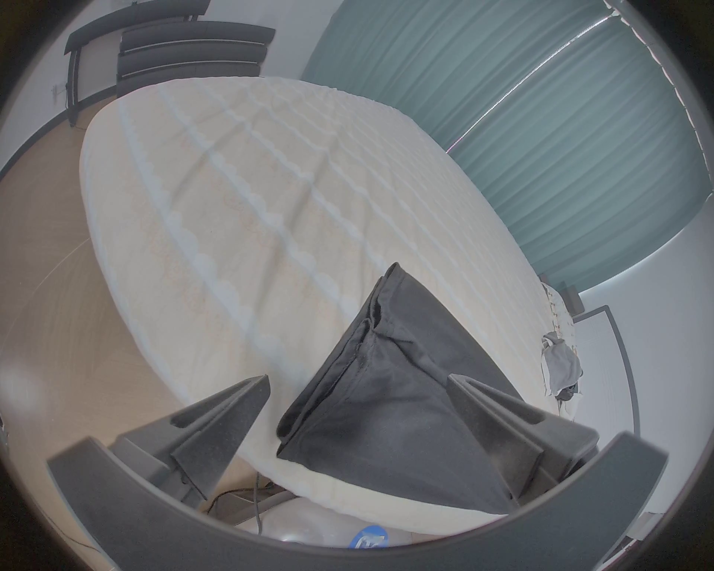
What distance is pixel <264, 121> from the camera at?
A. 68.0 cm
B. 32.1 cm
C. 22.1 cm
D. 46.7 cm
C
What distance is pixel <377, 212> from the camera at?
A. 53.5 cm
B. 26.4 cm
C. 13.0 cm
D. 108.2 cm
B
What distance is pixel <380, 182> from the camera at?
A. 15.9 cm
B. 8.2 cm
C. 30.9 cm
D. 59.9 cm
C
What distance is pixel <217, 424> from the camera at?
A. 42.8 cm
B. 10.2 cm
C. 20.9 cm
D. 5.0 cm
D
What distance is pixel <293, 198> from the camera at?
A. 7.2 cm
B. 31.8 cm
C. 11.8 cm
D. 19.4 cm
D
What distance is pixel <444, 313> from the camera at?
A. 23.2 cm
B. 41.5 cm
A
